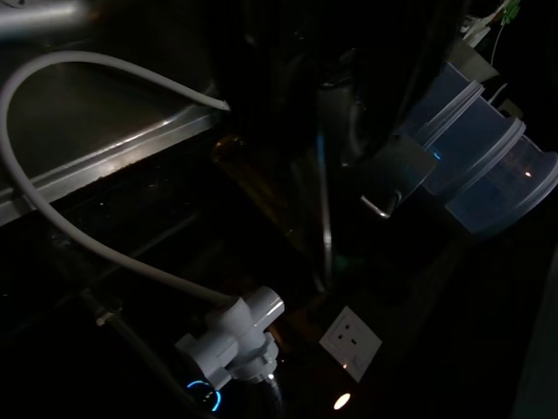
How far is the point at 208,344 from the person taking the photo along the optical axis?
9.95 inches

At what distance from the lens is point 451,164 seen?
0.657 metres

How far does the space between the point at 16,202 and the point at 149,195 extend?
0.551 ft

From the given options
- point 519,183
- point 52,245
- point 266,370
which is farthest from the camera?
point 519,183

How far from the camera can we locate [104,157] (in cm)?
41.1

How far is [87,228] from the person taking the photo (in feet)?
1.435

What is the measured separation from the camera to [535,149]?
67.3 cm

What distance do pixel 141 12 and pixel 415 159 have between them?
406 millimetres

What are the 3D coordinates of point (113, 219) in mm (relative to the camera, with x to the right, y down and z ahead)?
(-215, 12, 469)

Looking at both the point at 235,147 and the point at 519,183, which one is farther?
the point at 519,183

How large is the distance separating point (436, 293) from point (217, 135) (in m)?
0.487

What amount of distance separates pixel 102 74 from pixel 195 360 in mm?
374

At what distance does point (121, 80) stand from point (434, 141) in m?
0.509

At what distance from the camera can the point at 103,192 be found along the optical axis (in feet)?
1.415

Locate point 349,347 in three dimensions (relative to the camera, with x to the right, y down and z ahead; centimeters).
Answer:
(10.9, 21.4, 55.1)

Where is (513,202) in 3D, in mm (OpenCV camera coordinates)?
(426, -12, 643)

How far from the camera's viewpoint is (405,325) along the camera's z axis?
0.607m

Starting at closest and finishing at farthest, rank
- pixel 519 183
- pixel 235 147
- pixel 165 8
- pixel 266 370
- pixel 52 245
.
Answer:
pixel 266 370
pixel 52 245
pixel 165 8
pixel 235 147
pixel 519 183

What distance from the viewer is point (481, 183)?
65.9 cm

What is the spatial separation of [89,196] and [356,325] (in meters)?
0.429

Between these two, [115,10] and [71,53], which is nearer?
[71,53]

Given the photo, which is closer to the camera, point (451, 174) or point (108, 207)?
point (108, 207)

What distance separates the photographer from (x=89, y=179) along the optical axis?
1.329 ft
